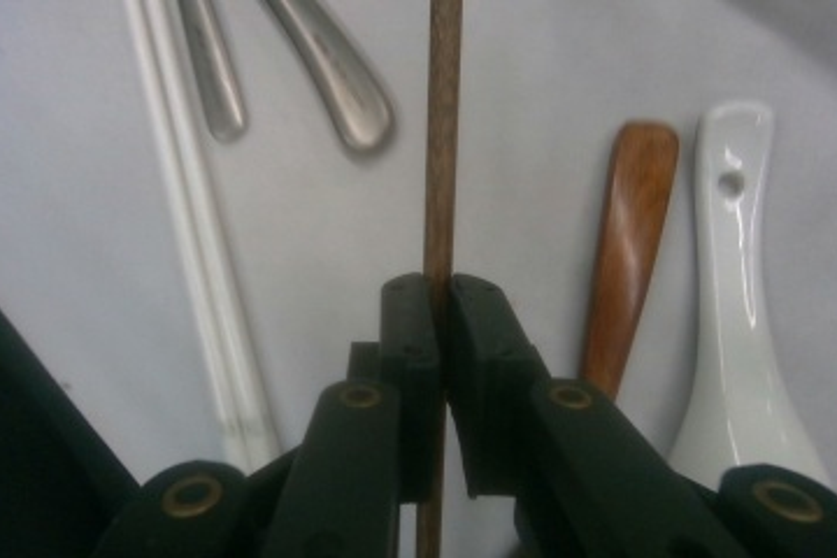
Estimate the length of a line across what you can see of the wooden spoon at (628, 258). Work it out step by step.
Real size ~ 1.4 cm
Edge pixels: (597, 254), (654, 263)
Apparent size = sqrt((654 - 597)**2 + (263 - 254)**2) = 58 px
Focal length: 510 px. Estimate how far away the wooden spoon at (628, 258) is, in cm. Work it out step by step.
Distance = focal length * real size / apparent size = 510 * 1.4 / 58 = 12.3 cm
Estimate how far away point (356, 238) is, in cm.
15.2
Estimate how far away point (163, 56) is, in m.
0.169
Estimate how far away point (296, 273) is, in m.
0.155
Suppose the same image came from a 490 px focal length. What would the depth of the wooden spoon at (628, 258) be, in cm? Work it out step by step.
Distance = focal length * real size / apparent size = 490 * 1.4 / 58 = 11.8 cm
